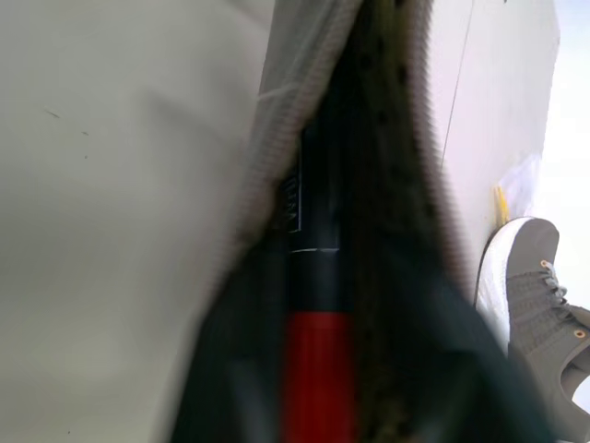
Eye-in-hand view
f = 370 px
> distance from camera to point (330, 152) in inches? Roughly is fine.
3
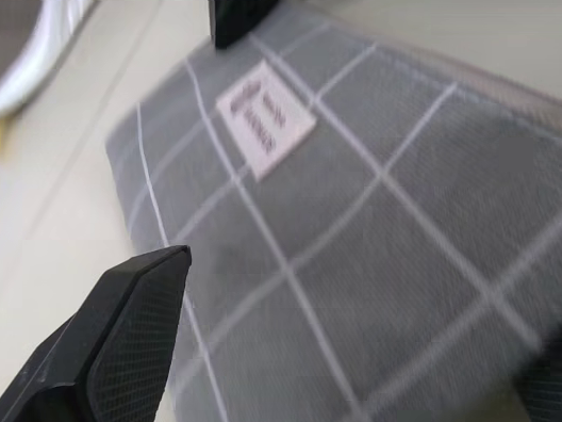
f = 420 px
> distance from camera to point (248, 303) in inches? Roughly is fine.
4
